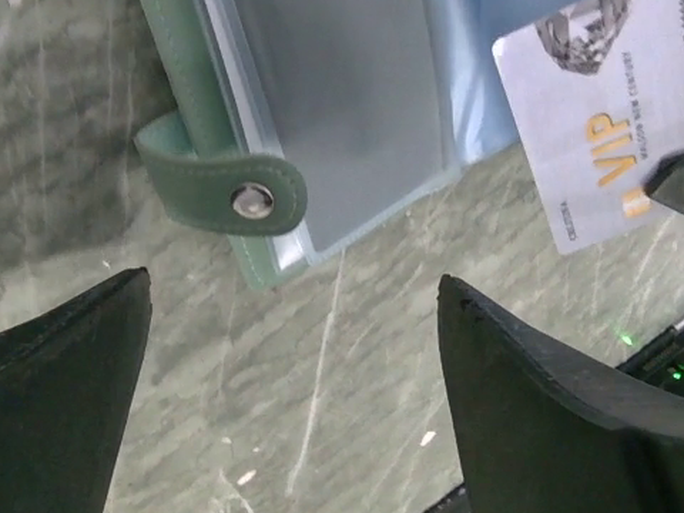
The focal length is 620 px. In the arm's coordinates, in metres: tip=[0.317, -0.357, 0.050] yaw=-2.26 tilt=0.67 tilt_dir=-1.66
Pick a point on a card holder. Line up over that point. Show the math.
Card holder: pixel (245, 188)
Spot straight below the gripper: (226, 219)
Gap right in the image ≈ -0.011 m (measured parallel to the ground, though from here the point appears right of the landing spot)
Gap up in the image ≈ 0.030 m
Image right, in the arm's axes = (cos(yaw), sin(yaw)) = (cos(-2.26), sin(-2.26)) = (-0.636, -0.772)
Image up, in the arm's axes = (-sin(yaw), cos(yaw)) = (0.772, -0.636)
Move = gap right · image right + gap up · image up = -0.011 · (-0.636, -0.772) + 0.030 · (0.772, -0.636) = (0.030, -0.011) m
Goal = tip + move = (0.317, -0.357) + (0.030, -0.011) = (0.347, -0.368) m
Length of the move = √(0.030² + (-0.011)²) = 0.032 m
Already lined up (within 0.02 m)? 0.032 ≥ 0.02, so no
